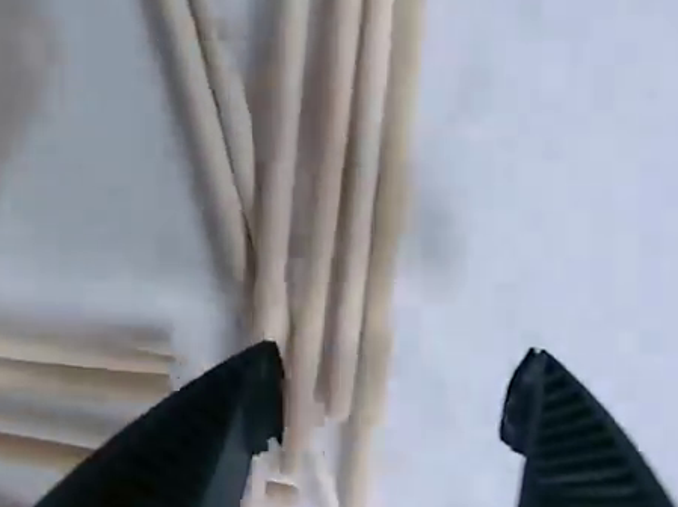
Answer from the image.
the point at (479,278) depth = 0.158 m
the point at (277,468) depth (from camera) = 0.155 m
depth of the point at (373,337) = 0.155 m
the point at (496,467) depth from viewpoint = 0.164 m
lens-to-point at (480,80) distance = 0.152 m
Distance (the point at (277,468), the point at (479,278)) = 0.064 m
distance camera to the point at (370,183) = 0.150 m
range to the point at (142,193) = 0.142 m
